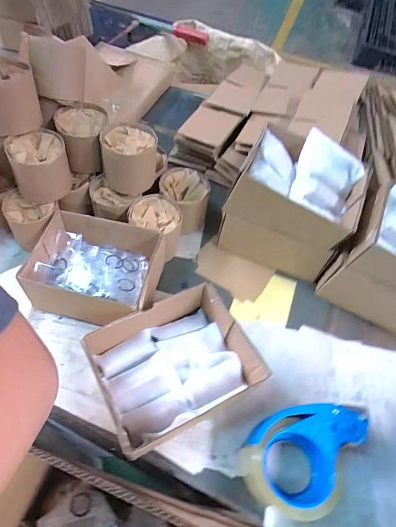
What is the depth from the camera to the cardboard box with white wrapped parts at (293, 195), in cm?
57.3
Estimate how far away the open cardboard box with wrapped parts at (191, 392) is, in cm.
46.7
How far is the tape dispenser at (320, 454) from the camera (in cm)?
42.8
